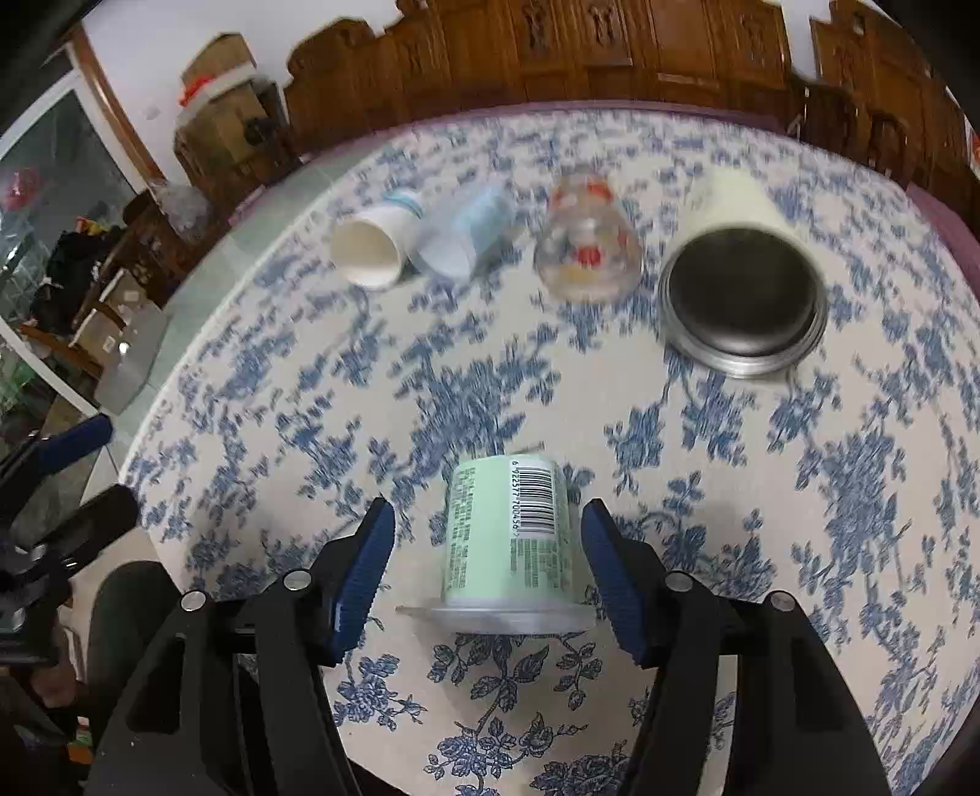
[request] If the camera can't move and both are equally far away, which of the white paper cup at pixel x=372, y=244 or the barcode would need a more wide-angle setting to fill the picture?
[reply] the white paper cup
[request] Would nudging the white paper cup leftward in the camera's view give it more room from the barcode?
[reply] yes
[request] Applying a synthetic depth-of-field filter focused right near the lens, which would lose more detail, the white paper cup or the barcode?
[reply] the white paper cup
[request] If a visual-servo error is the white paper cup's pixel position minus the barcode's, does the x part of that error point left or right?
[reply] left
[request] To fill a windowsill from end to end, which would you need a greater number of, the white paper cup or the barcode?
[reply] the barcode
[request] If both were the same real size, which would look bigger in the photo: the white paper cup or the barcode?
[reply] the barcode
